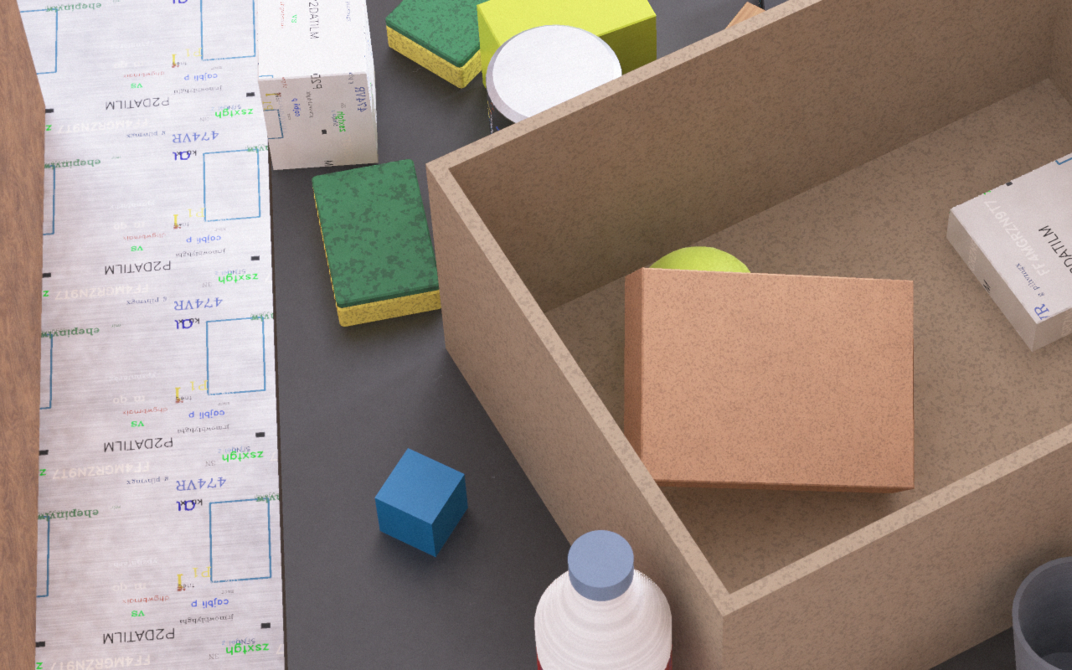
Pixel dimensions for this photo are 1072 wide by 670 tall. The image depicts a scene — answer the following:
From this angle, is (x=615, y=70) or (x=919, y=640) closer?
(x=919, y=640)

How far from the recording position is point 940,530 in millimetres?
1468

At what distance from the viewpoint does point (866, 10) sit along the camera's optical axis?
1.650 metres

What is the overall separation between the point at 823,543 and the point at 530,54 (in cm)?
31.0

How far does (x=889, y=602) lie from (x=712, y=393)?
0.157 meters

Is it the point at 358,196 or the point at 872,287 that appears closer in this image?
the point at 872,287

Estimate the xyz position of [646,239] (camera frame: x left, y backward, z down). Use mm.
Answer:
(-61, -1714, -53)

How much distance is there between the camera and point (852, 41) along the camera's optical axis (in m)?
1.666

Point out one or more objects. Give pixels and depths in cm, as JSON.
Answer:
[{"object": "cube", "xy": [421, 502], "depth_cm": 161.8}, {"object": "box", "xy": [316, 82], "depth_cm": 172.0}]

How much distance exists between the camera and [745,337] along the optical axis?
160.1cm

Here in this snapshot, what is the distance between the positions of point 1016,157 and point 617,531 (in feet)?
1.267

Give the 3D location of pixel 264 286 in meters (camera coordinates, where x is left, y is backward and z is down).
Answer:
(0.226, -2.567, -0.041)

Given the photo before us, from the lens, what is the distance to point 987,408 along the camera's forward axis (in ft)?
5.493

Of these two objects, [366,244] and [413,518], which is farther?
[366,244]

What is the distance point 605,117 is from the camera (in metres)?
1.605

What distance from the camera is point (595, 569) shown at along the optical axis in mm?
1404

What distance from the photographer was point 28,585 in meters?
2.374

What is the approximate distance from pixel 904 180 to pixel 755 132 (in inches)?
4.70
